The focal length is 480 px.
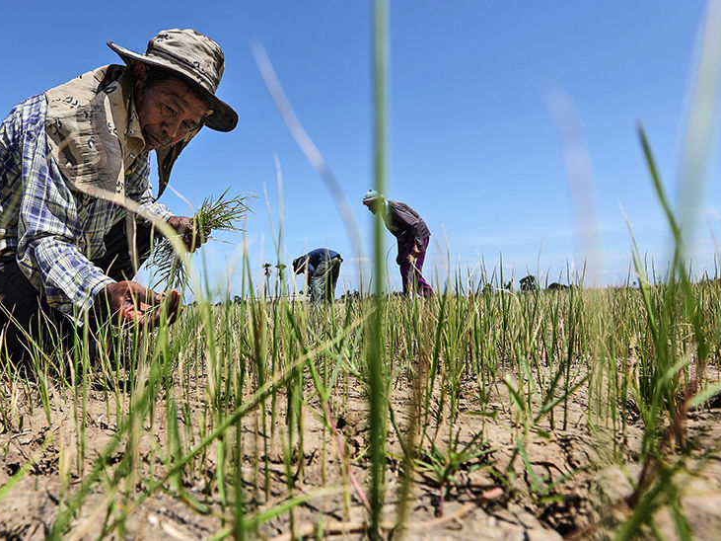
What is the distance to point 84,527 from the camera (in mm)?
528

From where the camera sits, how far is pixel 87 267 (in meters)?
1.61

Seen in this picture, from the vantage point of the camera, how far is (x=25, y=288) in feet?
6.25

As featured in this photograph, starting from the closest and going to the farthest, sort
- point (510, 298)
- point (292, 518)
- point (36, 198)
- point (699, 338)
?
1. point (292, 518)
2. point (699, 338)
3. point (36, 198)
4. point (510, 298)

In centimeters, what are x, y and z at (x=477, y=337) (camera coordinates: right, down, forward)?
(32, 18, 134)

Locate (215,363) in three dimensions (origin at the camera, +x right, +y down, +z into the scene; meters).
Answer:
(-0.25, 0.16, 0.81)

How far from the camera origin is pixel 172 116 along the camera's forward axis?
2.17 meters

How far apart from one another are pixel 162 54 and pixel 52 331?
50.6 inches

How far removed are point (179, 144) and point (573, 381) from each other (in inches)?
90.7

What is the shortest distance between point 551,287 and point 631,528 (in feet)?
6.39

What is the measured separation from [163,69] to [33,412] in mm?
1474

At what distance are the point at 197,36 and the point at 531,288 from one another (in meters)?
1.94

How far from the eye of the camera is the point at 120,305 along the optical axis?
4.77ft

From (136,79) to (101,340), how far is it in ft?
4.35

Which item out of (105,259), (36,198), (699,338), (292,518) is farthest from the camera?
(105,259)

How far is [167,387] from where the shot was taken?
83 cm

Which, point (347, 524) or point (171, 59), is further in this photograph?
point (171, 59)

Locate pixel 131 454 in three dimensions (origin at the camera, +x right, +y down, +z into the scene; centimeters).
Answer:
(-31, 25, 63)

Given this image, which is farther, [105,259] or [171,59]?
[105,259]

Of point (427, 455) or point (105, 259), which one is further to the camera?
point (105, 259)

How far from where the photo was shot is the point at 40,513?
673mm

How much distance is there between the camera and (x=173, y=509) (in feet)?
2.20

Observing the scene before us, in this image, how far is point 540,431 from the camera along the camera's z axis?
2.97 ft
